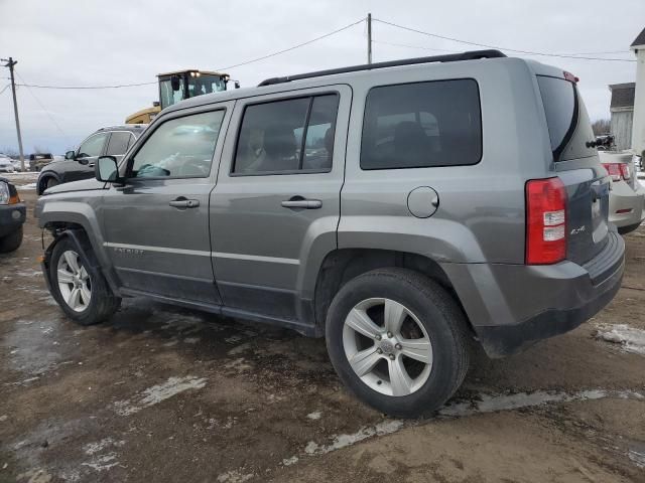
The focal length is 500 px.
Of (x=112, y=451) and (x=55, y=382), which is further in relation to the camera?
(x=55, y=382)

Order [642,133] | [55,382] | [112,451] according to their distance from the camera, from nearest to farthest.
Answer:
[112,451], [55,382], [642,133]

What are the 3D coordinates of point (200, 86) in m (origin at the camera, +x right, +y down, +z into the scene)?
(-3.46, -4.40, 14.16)

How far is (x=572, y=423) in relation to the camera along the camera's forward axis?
269cm

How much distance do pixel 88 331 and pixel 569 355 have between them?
3.94m

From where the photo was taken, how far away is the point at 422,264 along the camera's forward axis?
2.76m

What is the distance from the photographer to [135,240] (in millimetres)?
3947

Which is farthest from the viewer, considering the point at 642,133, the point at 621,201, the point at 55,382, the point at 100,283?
the point at 642,133

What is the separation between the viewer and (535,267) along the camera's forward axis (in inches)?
92.7

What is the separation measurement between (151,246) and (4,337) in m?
1.75

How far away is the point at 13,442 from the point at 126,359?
1087 mm

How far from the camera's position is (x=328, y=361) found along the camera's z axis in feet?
11.8

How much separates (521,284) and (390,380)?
2.96 feet

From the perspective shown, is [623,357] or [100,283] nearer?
[623,357]

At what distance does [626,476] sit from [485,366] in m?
1.20

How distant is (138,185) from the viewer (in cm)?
392

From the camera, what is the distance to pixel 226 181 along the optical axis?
338 cm

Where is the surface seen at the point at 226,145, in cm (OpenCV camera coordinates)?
(-66, -66, 345)

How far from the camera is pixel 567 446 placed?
2.47m

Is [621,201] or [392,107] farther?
[621,201]

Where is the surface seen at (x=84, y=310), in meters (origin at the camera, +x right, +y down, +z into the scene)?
(-2.15, 0.62, 4.51)

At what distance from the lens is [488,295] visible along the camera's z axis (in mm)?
2445

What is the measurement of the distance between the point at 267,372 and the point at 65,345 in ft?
6.18
